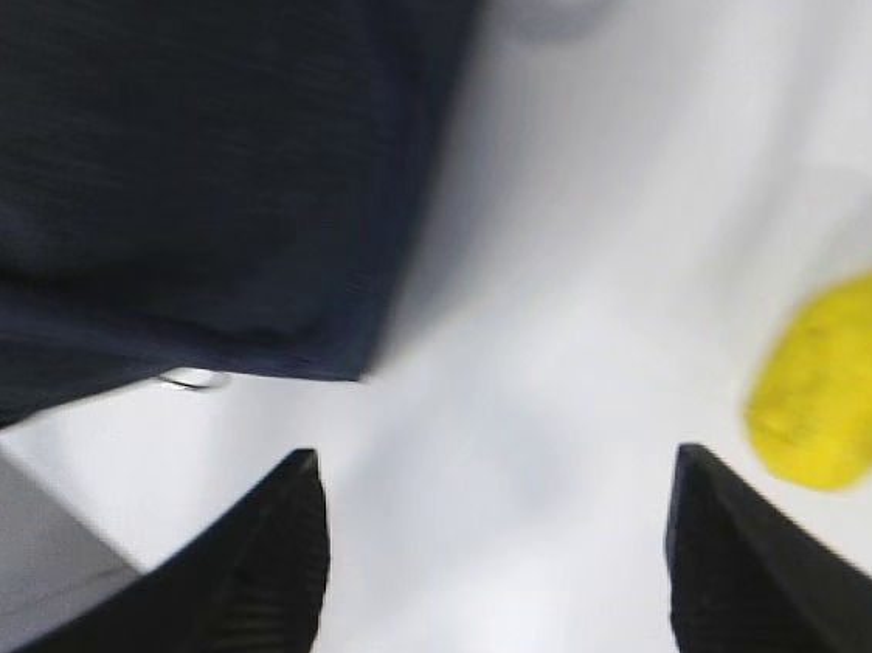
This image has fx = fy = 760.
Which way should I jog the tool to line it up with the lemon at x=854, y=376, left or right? right
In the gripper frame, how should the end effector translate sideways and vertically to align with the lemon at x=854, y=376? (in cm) right by 10.2; down by 2.4
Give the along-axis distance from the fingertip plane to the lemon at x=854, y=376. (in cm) 8.6
